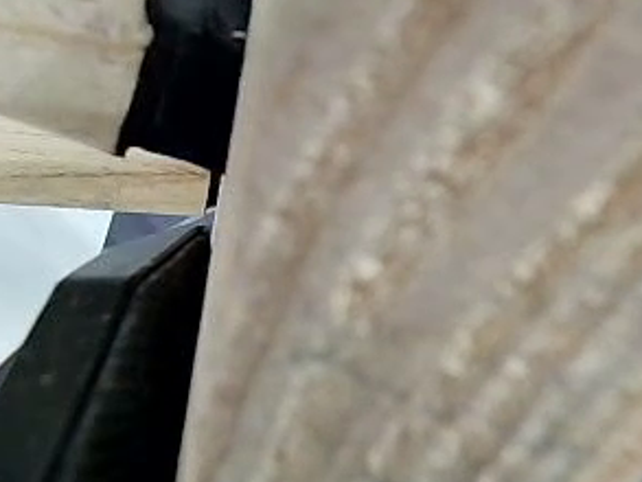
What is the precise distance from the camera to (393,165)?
0.050 metres

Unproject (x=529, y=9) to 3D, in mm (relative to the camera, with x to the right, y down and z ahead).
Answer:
(15, -16, 46)

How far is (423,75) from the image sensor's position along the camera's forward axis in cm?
4.7

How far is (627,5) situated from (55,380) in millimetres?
56

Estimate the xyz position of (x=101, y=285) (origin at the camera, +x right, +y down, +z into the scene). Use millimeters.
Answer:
(-22, 4, 68)

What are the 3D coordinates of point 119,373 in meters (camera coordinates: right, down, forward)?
(-0.018, 0.012, 0.062)

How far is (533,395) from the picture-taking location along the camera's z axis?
0.177ft

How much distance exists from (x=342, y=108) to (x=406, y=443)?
28 mm

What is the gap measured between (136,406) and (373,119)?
1.39 inches

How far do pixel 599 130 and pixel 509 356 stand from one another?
1.9 cm

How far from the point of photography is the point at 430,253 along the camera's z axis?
5.1cm

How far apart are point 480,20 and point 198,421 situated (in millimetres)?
40

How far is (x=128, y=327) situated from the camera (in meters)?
0.064

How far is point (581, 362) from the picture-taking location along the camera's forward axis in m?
0.053

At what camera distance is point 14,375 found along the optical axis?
6.2 cm

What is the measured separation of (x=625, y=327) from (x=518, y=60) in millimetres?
23

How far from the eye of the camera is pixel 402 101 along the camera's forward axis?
4.8 cm

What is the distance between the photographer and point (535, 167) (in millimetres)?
49
